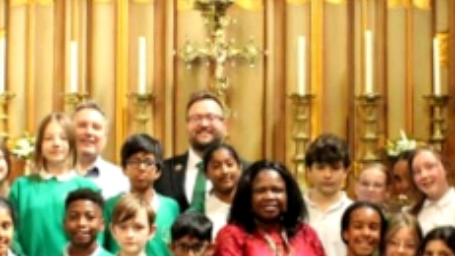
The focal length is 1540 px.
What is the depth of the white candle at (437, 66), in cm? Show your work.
Opposite edges: (438, 37), (437, 96)
Real size ≈ 33.6 cm
Size in the image = √((438 − 437)² + (96 − 37)²) = 59 px
Depth = focal length × real size / size in the image = 1540 × 33.6 / 59 = 877.0 cm
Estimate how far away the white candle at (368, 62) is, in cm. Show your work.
Opposite edges: (369, 29), (368, 95)
Real size ≈ 36.7 cm
Size in the image = √((369 − 368)² + (95 − 29)²) = 66 px
Depth = focal length × real size / size in the image = 1540 × 36.7 / 66 = 856.3 cm
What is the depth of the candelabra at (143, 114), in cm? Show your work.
Opposite edges: (142, 92), (144, 133)
Real size ≈ 23.0 cm
Size in the image = √((144 − 142)² + (133 − 92)²) = 41 px
Depth = focal length × real size / size in the image = 1540 × 23.0 / 41 = 863.9 cm
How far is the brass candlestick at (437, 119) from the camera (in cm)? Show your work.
Opposite edges: (439, 94), (437, 150)
Real size ≈ 31.7 cm
Size in the image = √((439 − 437)² + (150 − 94)²) = 56 px
Depth = focal length × real size / size in the image = 1540 × 31.7 / 56 = 871.8 cm
